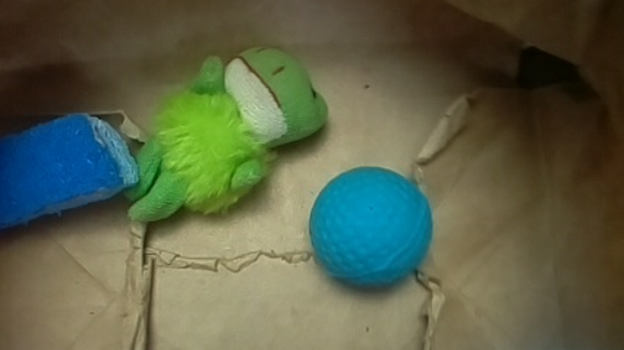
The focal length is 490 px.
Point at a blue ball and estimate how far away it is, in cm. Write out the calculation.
Pixel: (372, 217)
Edge pixels: (311, 226), (431, 226)
Size in pixels = 431 - 311 = 120 px
Actual size ≈ 3.9 cm
Distance = focal length × actual size / size in pixels = 490 × 3.9 / 120 = 15.9 cm
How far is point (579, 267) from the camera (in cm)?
17.6
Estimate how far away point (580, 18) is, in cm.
10.9
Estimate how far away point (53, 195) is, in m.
0.156
